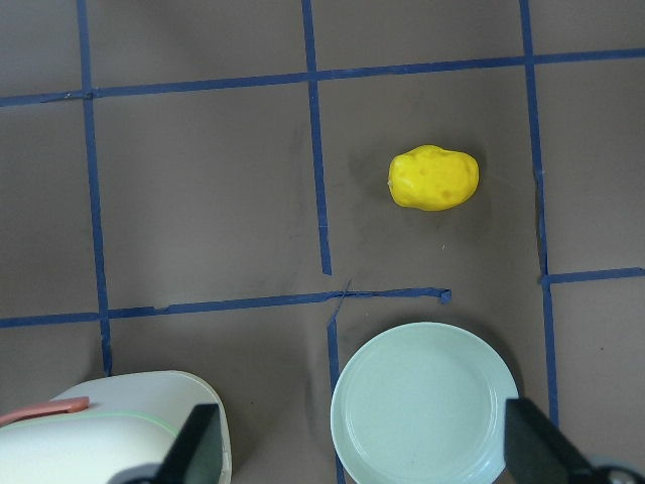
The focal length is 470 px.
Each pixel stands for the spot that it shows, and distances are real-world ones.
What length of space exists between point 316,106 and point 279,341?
0.848 feet

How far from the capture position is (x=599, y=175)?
50.8 centimetres

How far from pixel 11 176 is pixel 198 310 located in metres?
0.247

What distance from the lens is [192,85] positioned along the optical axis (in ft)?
1.646

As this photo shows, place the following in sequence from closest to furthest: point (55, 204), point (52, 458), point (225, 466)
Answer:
1. point (52, 458)
2. point (225, 466)
3. point (55, 204)

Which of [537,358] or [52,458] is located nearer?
[52,458]

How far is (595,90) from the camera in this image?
50.6 cm

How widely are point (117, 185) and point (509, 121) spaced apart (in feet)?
1.412

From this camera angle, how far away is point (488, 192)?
507 mm

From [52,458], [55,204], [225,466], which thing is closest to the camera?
[52,458]

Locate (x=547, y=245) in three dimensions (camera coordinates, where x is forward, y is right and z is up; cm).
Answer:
(50.9, 24.0, -0.7)

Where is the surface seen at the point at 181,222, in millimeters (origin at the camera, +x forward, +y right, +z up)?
(505, -159, 18)

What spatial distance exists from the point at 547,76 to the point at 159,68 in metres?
0.420

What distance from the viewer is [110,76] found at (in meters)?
0.500

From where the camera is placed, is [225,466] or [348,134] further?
[348,134]

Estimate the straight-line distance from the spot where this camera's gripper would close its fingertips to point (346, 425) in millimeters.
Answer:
364

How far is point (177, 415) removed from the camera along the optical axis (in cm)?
38.4

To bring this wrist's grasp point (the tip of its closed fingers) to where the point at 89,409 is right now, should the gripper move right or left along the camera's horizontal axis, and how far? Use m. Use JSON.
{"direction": "left", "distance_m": 0.200}

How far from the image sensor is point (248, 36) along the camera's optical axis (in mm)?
501

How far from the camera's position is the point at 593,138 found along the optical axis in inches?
19.97

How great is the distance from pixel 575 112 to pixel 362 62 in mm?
239

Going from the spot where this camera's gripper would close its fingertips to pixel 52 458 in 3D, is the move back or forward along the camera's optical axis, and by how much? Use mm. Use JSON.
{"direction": "forward", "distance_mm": 174}

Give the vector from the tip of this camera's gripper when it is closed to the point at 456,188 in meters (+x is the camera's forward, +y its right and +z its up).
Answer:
(0.292, 0.113, 0.109)

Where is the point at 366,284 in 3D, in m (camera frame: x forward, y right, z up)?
(0.508, 0.041, -0.050)

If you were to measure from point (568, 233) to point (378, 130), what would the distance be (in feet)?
0.777

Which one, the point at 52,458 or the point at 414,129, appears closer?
the point at 52,458

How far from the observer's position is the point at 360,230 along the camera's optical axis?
507mm
